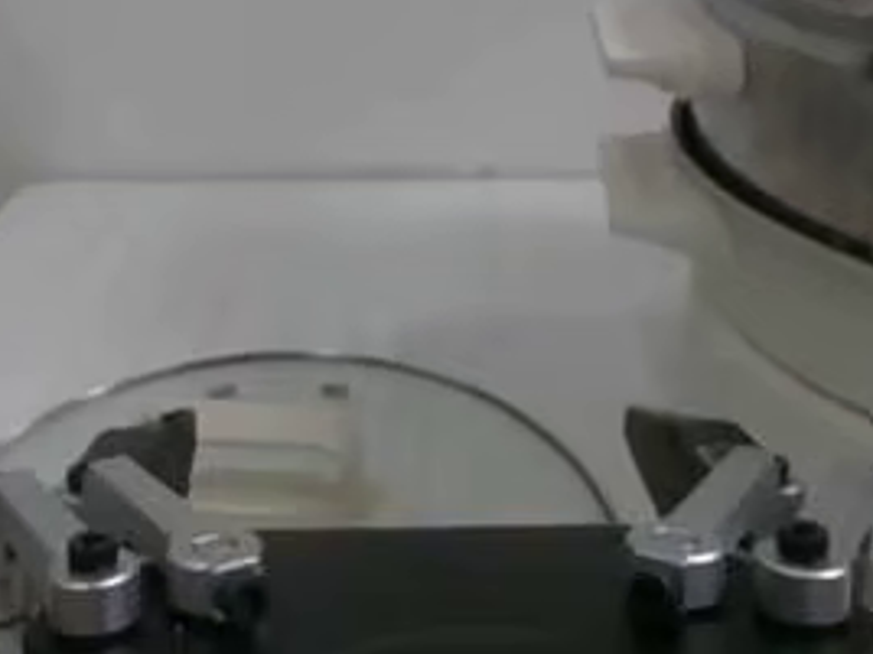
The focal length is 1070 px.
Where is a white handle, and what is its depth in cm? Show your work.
Location: (662, 43)
Endpoints: (597, 40), (737, 40)
Span in pixels = 737 − 597 = 140 px
Actual span ≈ 4.7 cm
Depth = focal length × actual span ÷ span in pixels = 1070 × 4.7 ÷ 140 = 35.9 cm
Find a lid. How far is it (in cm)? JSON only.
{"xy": [343, 440], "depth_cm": 38.1}
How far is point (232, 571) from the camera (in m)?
0.153
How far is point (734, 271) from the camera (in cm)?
37.6
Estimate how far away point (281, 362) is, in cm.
53.4
